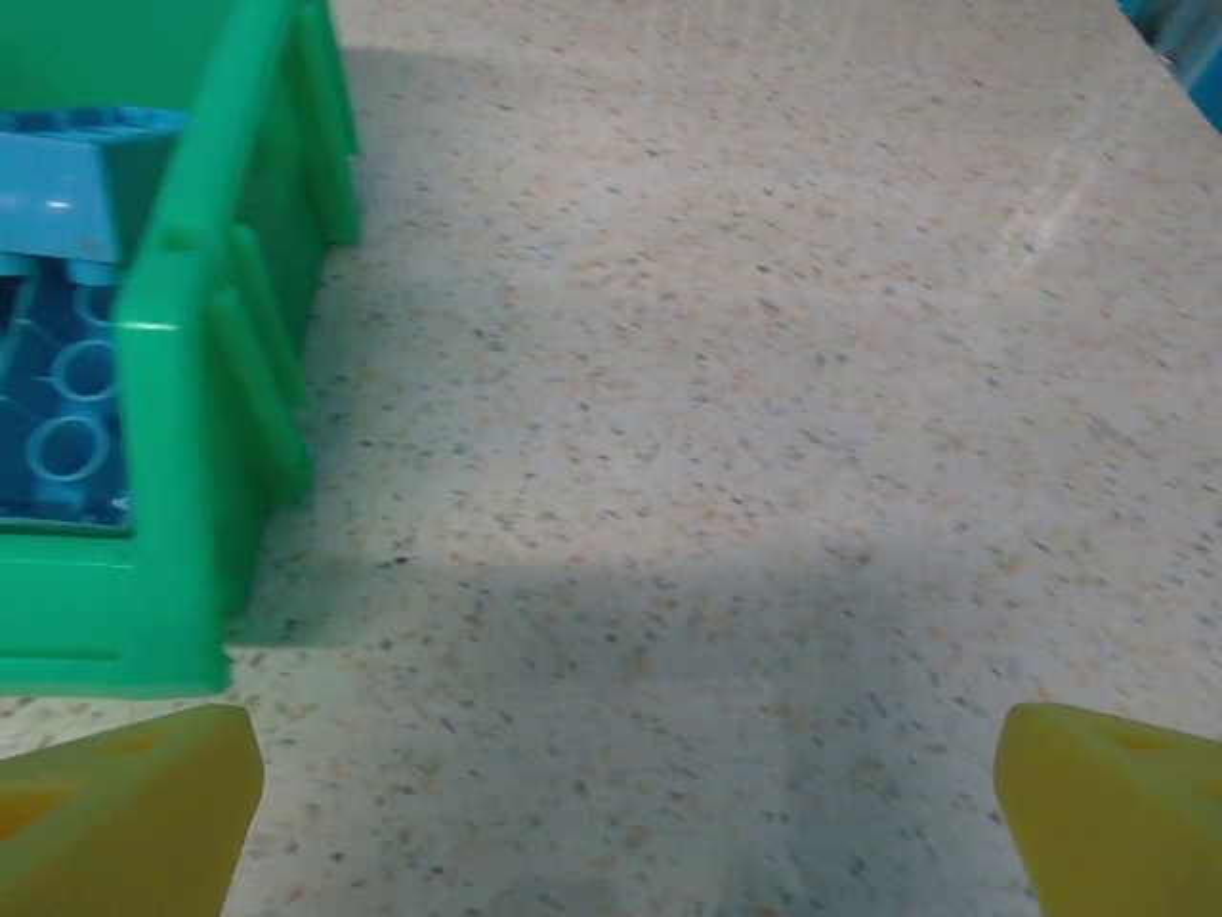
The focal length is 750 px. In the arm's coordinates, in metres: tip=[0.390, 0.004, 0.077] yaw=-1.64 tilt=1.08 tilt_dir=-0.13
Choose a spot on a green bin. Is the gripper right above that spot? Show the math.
Green bin: at (180, 423)
Where the gripper would land: (591, 834)
Error right in the picture ~ -0.067 m
Error up in the picture ~ 0.046 m
Picture right, in the arm's axes = (cos(yaw), sin(yaw)) = (cos(-1.64), sin(-1.64)) = (-0.069, -0.998)
Picture up, in the arm's axes = (-sin(yaw), cos(yaw)) = (0.998, -0.069)
Move = error right * picture right + error up * picture up = -0.067 * (-0.069, -0.998) + 0.046 * (0.998, -0.069) = (0.051, 0.064) m
Goal = tip + move = (0.390, 0.004) + (0.051, 0.064) = (0.441, 0.068) m
Distance to move = sqrt(0.051**2 + 0.064**2) = 0.082 m
Lined up (within 0.02 m)? 0.082 >= 0.02, so no
